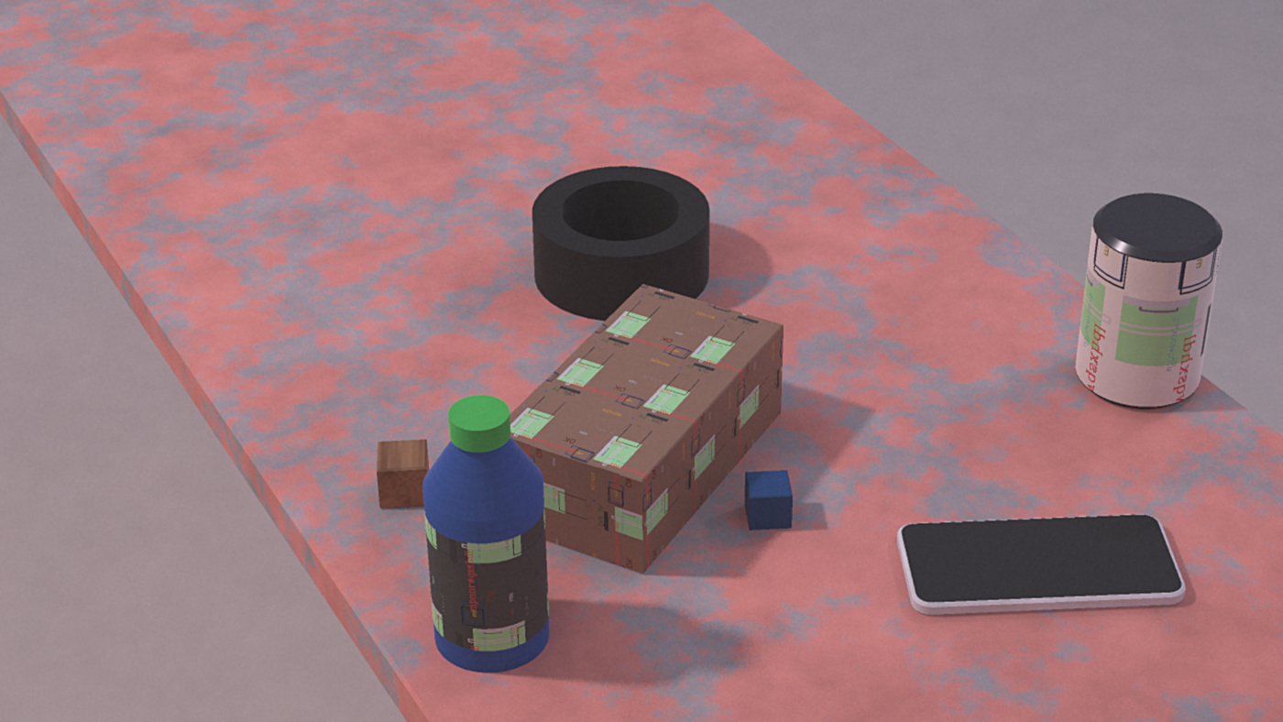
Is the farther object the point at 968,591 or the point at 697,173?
the point at 697,173

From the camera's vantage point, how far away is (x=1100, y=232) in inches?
51.99

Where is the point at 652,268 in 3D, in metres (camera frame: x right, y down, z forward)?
(0.007, -0.058, 1.424)

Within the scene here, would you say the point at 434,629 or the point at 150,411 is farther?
the point at 150,411

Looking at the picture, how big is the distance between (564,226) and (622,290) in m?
0.06

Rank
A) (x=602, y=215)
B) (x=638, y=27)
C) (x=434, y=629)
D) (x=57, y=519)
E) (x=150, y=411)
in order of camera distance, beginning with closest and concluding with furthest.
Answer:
(x=434, y=629)
(x=602, y=215)
(x=638, y=27)
(x=57, y=519)
(x=150, y=411)

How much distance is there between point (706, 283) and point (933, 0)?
206.8cm

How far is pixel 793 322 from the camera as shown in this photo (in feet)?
4.72

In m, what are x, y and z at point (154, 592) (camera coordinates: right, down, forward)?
(-0.494, 0.235, 2.323)

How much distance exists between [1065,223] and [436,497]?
1906mm

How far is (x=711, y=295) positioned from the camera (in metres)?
1.47

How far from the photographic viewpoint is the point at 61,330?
2.72m

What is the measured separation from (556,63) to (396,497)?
1.804ft

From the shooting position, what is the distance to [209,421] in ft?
4.59

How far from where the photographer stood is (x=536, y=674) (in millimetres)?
1173

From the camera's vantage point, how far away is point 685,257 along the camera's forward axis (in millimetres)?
1435

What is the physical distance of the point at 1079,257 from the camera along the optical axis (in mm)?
2837
